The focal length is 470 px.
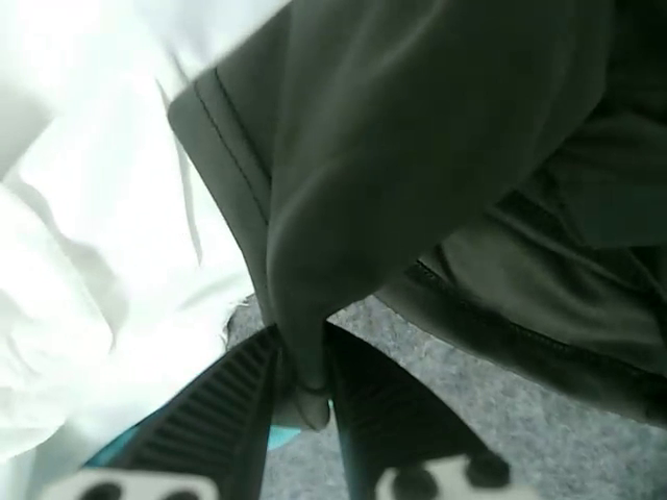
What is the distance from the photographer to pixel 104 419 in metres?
0.19

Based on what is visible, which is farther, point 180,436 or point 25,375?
point 25,375

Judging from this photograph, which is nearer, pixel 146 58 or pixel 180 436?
pixel 180 436

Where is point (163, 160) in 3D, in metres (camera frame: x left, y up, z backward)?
(0.050, 0.026, -0.145)

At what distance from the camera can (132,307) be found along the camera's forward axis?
16.6 centimetres

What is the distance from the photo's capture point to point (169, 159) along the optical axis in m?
0.14

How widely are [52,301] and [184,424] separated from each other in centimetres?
9.8

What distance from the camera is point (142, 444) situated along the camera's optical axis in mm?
84

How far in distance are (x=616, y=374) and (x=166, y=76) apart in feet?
0.56

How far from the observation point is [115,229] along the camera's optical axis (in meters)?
0.15

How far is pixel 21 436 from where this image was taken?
18.0 cm

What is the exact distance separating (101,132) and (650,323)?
181mm

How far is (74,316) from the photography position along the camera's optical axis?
6.46 inches

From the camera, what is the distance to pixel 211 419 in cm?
9.4

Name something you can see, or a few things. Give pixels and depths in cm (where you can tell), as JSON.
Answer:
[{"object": "white shirt", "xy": [95, 261], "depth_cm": 15.8}, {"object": "olive shirt", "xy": [417, 156]}]

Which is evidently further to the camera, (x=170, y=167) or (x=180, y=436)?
(x=170, y=167)

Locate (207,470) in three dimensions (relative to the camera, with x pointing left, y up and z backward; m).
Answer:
(0.020, -0.038, -0.082)

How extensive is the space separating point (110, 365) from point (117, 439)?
0.121 ft
